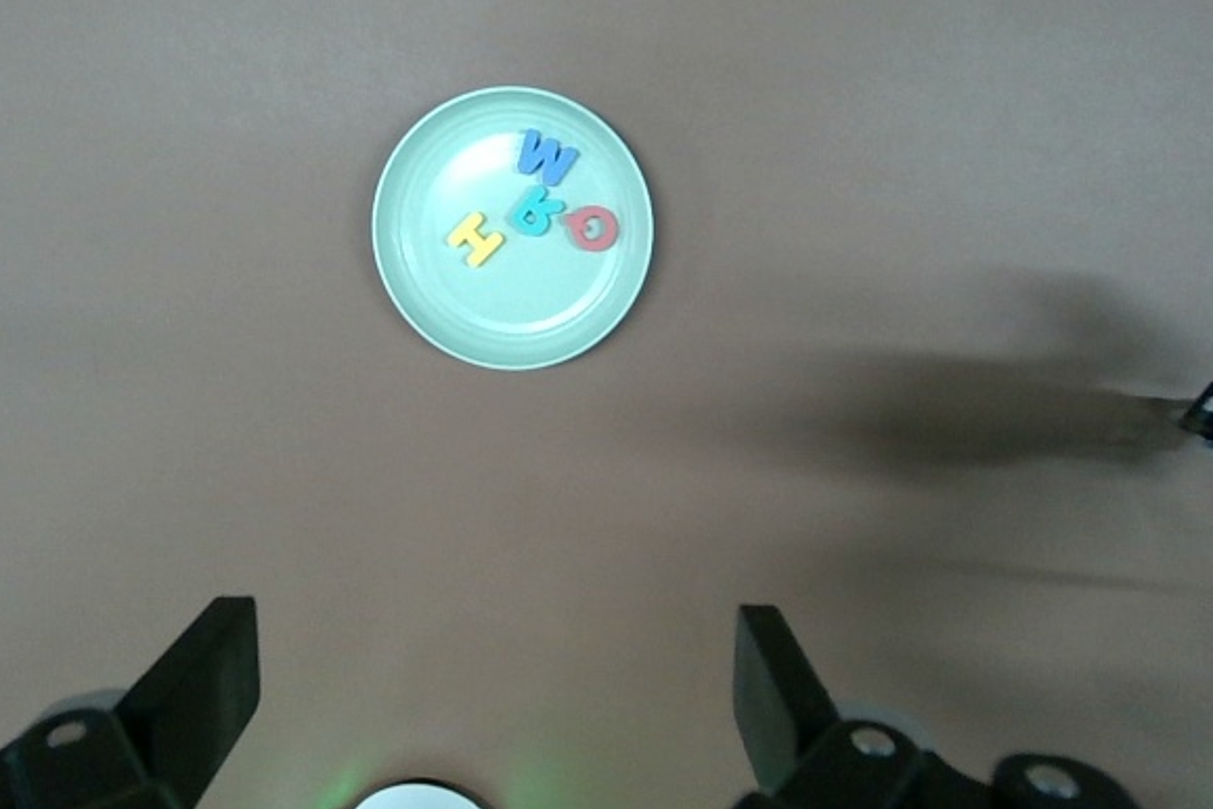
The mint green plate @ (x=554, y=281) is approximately 0.199m in width.
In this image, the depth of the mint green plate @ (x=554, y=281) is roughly 0.599m.
